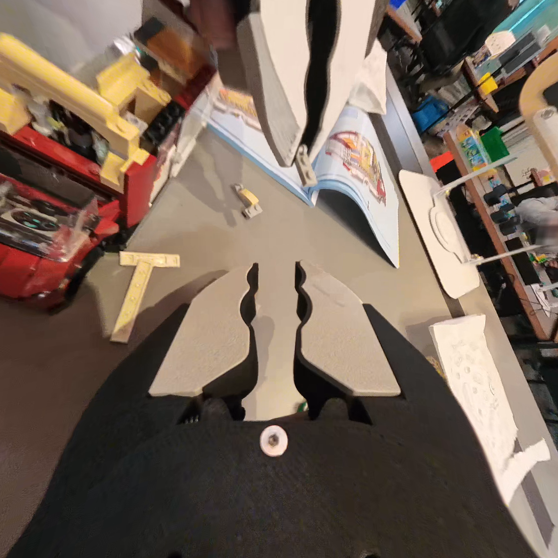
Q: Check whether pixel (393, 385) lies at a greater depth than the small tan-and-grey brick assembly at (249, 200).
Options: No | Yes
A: No
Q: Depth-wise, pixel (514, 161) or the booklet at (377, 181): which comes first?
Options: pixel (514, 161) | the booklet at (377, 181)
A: the booklet at (377, 181)
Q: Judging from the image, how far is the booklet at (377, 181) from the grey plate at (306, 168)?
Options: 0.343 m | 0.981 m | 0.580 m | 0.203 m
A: 0.203 m
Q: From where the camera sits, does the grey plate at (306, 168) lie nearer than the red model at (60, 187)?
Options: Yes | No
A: No
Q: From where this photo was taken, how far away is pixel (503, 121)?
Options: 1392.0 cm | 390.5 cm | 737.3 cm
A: 390.5 cm
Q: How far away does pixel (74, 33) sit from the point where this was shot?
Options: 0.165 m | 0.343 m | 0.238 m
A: 0.165 m
